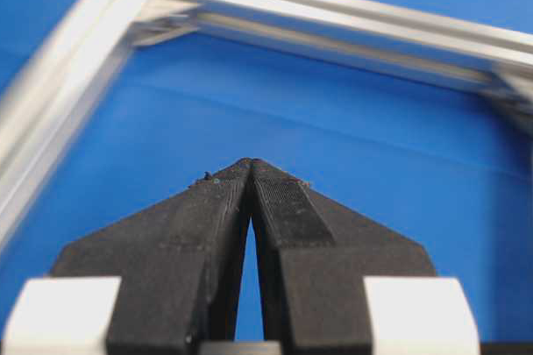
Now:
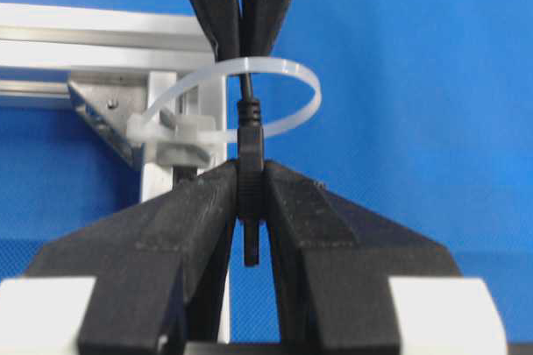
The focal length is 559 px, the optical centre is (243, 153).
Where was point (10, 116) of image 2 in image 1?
[420, 84]
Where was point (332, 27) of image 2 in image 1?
out of view
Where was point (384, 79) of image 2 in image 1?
out of view
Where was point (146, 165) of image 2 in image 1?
out of view
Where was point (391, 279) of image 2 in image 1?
on the gripper
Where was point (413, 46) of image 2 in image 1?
out of view
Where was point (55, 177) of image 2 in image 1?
[456, 123]
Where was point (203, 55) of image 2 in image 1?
out of view
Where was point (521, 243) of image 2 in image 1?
out of view
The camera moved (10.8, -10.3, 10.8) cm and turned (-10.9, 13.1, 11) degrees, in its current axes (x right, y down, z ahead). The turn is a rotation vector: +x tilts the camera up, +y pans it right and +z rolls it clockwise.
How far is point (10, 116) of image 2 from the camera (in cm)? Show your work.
Match in image 1: (420, 84)
Lens distortion: small
Corrected for the turn = (420, 84) rotated by (10.9, -13.1, -11) degrees = (266, -43)
Disparity in x = 266 - 10 = 256 px
Pixels from centre = 266 - 243 = 23 px
Depth = (focal length * move right - pixels from centre * move ahead) / disparity = (559 * 10.8 - 23 * 10.8) / 256 = (6037.2 - 248.4) / 256 = 5788.8 / 256 = 22.6 cm
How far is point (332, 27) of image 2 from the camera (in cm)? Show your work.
Match in image 1: out of view, so can't triangulate
Depth ~ 27.7 cm
